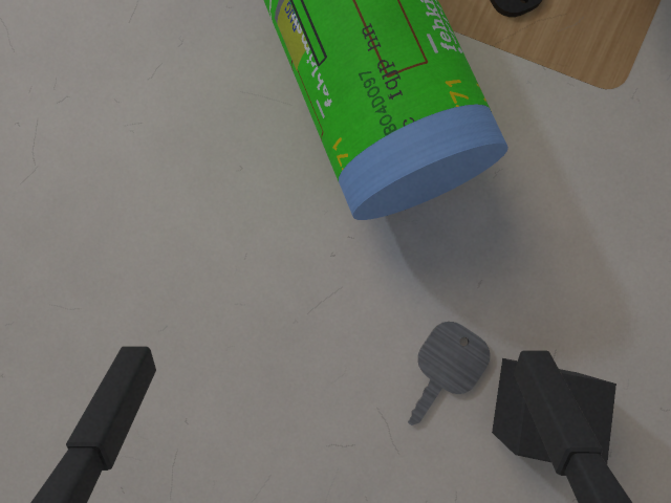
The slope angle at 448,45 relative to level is 41 deg.
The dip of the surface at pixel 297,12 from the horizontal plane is 47 deg.
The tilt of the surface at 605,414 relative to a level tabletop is 1 deg.
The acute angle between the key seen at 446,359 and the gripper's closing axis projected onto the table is 56 deg.
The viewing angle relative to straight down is 8 deg.
